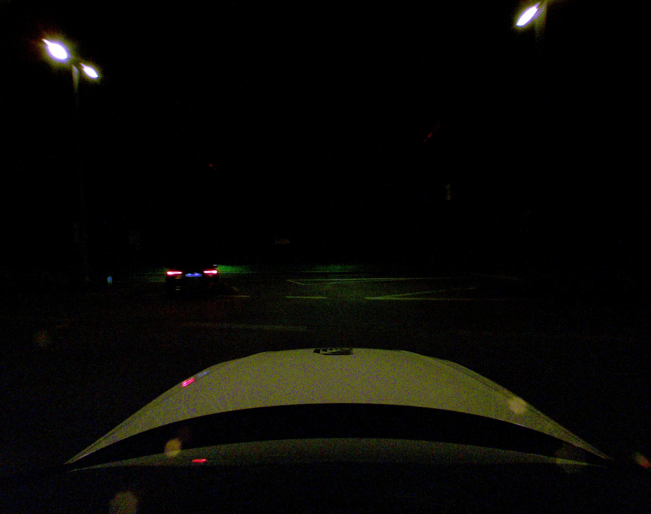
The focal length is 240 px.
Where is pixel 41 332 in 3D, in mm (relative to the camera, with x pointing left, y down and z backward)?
(6204, 1633, -5227)

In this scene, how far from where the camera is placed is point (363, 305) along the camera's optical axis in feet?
24.4

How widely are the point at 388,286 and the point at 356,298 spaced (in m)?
3.60

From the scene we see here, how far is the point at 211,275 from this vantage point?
358 inches

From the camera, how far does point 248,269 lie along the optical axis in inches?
915

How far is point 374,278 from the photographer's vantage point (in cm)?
1531

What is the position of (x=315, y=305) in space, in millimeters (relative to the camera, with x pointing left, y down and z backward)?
(457, 1531, -7536)

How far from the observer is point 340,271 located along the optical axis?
22.2 meters

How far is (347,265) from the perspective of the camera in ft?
76.2

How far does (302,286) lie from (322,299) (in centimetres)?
373

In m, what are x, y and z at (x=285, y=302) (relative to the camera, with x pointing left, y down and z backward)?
(1.47, 1.54, -8.05)

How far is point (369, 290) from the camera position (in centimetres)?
1049

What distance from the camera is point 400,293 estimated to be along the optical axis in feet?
31.8

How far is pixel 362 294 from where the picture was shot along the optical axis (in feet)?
31.1
